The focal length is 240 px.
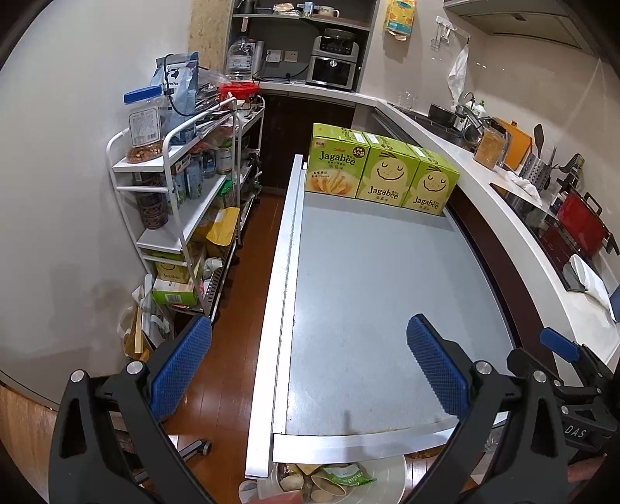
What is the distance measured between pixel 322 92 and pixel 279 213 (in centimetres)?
85.0

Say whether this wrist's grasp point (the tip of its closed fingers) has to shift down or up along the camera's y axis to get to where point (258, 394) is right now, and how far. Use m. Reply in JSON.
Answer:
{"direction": "down", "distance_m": 0.090}

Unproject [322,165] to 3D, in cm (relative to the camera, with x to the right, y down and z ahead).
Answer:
(2.8, -16.0, 41.5)

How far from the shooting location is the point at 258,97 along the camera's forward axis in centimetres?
103.9

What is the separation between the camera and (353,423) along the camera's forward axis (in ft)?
0.603

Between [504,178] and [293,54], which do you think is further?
[293,54]

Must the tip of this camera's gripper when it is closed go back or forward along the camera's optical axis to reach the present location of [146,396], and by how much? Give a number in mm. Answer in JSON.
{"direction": "back", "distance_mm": 78}

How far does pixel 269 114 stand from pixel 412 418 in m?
1.535

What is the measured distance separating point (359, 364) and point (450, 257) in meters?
0.282

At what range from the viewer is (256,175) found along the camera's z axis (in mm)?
1397

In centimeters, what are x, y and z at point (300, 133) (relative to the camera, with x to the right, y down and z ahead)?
(-4.4, -75.1, 137.0)

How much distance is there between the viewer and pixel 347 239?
1.229 feet

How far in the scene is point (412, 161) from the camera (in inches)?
15.65

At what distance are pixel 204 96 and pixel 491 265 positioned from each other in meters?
0.897

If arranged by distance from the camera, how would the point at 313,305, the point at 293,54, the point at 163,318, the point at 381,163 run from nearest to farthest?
the point at 313,305 → the point at 381,163 → the point at 163,318 → the point at 293,54

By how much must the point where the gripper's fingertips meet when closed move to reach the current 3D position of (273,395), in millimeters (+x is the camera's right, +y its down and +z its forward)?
(-30, 92, 53)

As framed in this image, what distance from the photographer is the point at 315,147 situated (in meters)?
0.389

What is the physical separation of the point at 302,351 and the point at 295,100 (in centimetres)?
139.2

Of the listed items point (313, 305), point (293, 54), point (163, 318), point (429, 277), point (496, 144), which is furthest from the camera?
point (293, 54)

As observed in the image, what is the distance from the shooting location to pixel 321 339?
0.817 ft

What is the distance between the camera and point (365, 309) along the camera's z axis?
0.285m

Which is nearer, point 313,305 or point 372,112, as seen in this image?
point 313,305

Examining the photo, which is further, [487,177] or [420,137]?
[420,137]

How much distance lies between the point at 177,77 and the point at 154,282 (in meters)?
0.636

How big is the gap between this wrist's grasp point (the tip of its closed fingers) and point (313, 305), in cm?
15.2

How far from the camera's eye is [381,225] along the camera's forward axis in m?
0.415

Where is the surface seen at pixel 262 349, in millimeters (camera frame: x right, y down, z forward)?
(-43, 93, 213)
